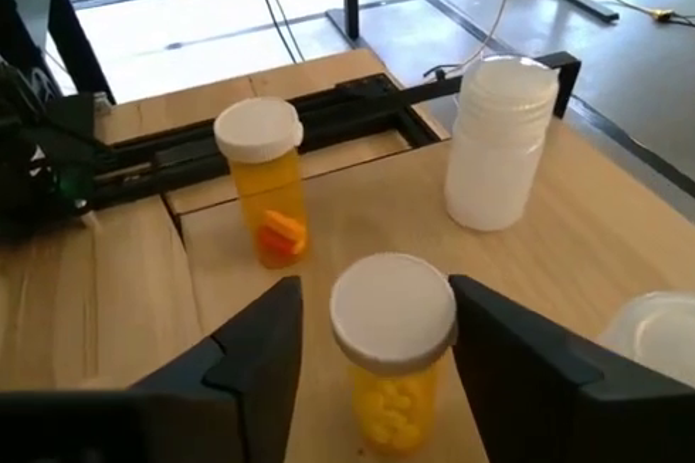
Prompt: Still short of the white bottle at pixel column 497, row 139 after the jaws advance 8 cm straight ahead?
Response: No.

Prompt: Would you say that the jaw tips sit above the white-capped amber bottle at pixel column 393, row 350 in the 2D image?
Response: Yes.

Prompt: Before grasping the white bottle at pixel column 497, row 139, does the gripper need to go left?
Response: No.

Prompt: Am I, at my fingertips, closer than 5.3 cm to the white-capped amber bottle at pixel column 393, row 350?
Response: Yes.

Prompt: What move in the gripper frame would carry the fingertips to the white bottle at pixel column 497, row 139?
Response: Right 4.5 cm, then up 2.4 cm, then forward 6.3 cm.

